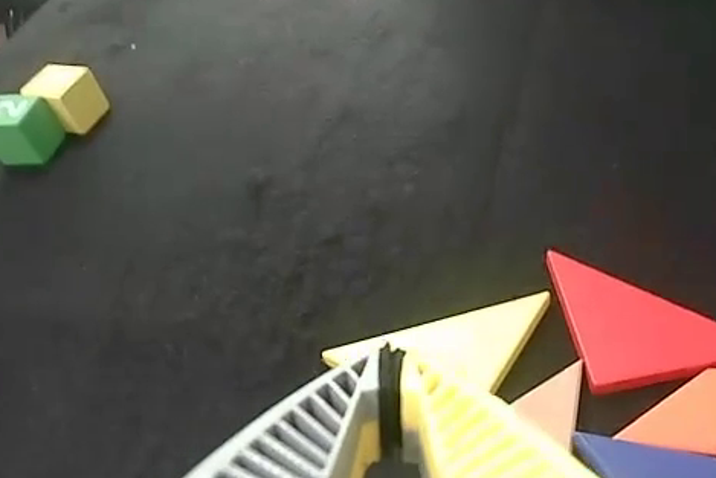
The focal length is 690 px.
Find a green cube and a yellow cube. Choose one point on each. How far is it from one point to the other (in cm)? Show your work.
Green cube: pixel (20, 132), depth ≈ 38.4 cm
Yellow cube: pixel (69, 96), depth ≈ 40.3 cm
Offset in the image plane ≈ 2.9 cm
Depth offset = 40.3 − 38.4 = 1.9 cm
Distance = √(offset in the image plane² + depth offset²) = √(2.9² + 1.9²) = 3.5 cm
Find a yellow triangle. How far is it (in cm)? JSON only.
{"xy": [451, 342], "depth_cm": 28.4}
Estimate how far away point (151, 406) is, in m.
0.287
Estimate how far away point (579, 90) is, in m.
0.382
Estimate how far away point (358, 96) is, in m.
0.408
